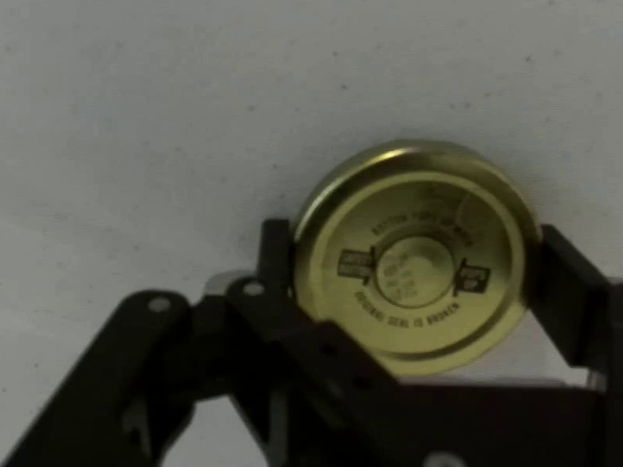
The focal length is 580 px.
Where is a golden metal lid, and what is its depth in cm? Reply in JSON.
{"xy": [418, 262], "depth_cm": 14.5}
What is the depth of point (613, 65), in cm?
15.5
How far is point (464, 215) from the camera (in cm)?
14.2
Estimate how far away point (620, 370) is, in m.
0.090
